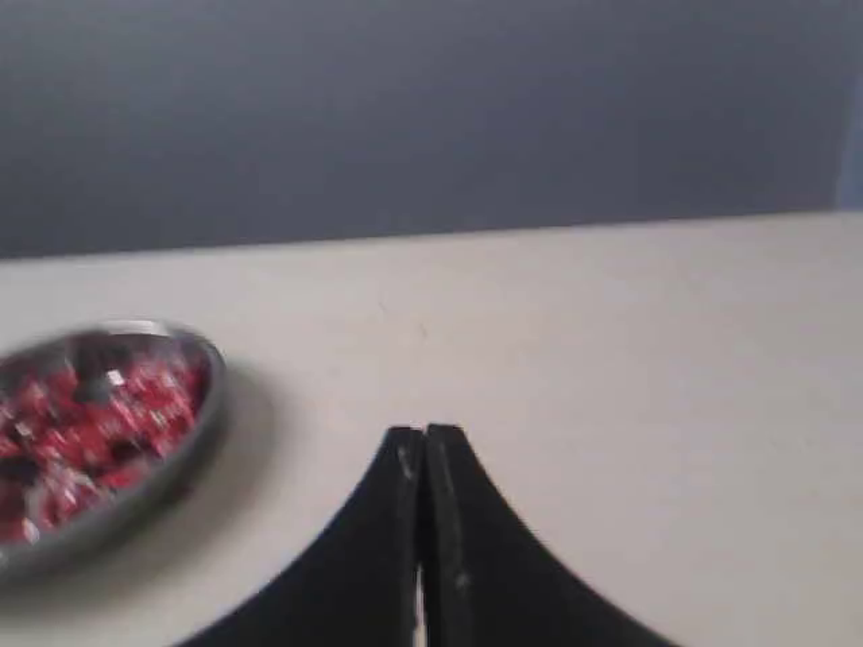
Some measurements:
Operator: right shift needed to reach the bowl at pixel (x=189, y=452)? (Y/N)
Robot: N
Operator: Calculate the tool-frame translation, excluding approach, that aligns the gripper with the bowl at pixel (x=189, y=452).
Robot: left: 13.5 centimetres / down: 14.8 centimetres
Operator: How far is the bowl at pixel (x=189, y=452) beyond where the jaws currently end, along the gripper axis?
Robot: around 23.0 centimetres
